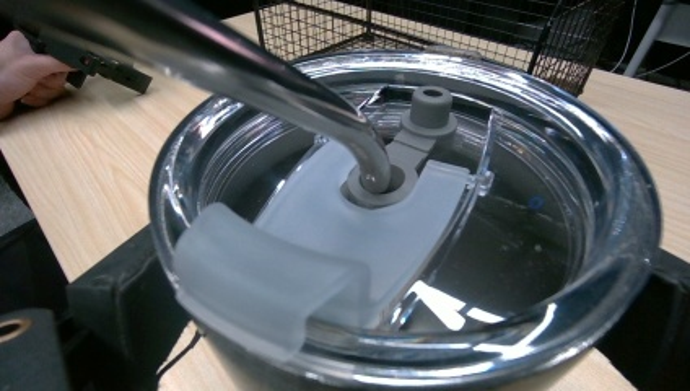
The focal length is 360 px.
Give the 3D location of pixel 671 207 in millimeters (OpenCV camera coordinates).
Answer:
(265, 10, 284)

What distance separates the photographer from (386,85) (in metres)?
0.135

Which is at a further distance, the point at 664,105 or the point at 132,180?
the point at 664,105

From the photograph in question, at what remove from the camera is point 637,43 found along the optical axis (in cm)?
168.7

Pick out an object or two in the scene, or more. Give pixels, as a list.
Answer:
- clear lid (407, 220)
- metal straw (246, 74)

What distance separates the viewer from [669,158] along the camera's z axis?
0.328m

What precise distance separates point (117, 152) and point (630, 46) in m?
2.236

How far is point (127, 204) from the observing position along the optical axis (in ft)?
0.955

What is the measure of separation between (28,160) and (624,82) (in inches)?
26.60

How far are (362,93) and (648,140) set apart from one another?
366 millimetres

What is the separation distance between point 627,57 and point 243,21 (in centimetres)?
195.5

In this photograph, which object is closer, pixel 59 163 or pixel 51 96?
pixel 59 163

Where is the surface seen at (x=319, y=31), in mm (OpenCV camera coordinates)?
(-43, -283, 611)

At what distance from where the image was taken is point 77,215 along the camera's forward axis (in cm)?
28.2

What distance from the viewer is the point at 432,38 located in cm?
58.2

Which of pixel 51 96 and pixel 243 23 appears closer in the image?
pixel 51 96

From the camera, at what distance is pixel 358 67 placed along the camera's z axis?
13.5 cm

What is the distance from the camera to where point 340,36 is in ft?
1.951
